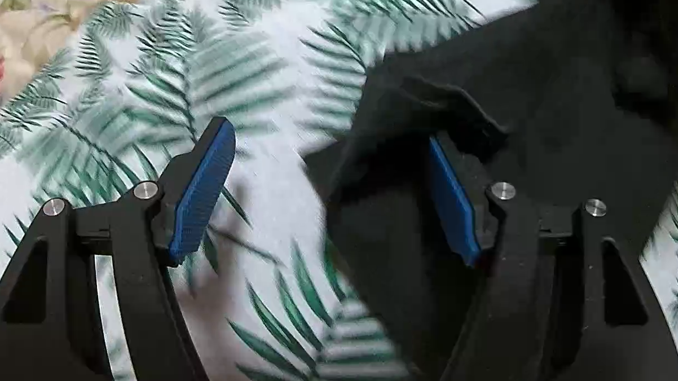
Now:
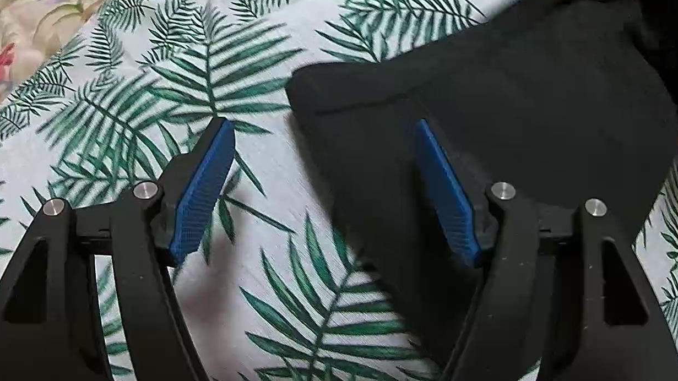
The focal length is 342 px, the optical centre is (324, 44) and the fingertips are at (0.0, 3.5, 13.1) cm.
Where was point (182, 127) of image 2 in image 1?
[158, 152]
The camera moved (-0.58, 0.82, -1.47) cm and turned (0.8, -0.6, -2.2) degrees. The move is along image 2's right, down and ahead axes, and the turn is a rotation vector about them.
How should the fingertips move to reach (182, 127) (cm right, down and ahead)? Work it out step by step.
Match in image 1: (158, 152)
Lens distortion: too large to triangulate
Depth: about 15.7 cm
Right of the camera: about -7.1 cm
Down from the camera: about 4.2 cm
Offset = (right, down, depth) - fingertips = (-7.1, 4.2, 15.7) - (0.0, 3.5, 13.1) = (-7.1, 0.7, 2.6) cm
Between the fingers? no
